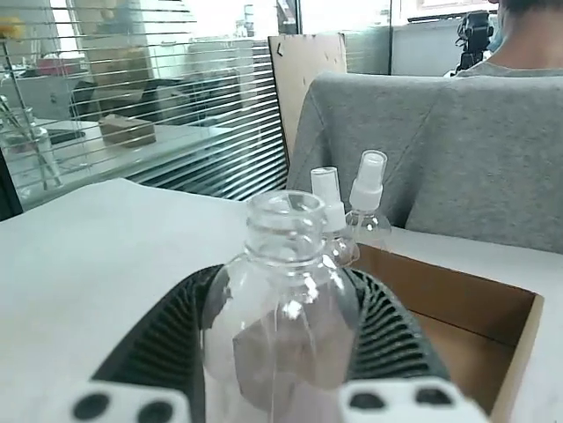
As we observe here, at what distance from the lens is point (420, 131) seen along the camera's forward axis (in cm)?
44.0

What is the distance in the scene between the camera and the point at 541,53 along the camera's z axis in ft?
1.572

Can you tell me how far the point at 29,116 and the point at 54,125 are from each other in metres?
0.045

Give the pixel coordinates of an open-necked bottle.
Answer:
(283, 292)

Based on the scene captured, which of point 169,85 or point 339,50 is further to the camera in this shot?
point 339,50

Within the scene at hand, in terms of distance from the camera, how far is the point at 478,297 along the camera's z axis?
1.026 feet

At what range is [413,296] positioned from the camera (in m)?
0.346

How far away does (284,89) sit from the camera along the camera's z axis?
4.196ft

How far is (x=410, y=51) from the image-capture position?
250.0 centimetres

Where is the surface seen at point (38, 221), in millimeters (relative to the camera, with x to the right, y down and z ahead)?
(-365, 14, 581)

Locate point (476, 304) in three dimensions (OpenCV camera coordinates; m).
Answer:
(0.149, 0.073, 0.316)

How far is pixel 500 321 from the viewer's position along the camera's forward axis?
30.7 cm

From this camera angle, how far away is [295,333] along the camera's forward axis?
104 mm

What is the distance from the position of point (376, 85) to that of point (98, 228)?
1.333 ft

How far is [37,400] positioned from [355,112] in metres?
0.410

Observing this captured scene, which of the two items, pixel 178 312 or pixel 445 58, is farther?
pixel 445 58

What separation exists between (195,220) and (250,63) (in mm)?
881

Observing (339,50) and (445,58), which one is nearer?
(339,50)
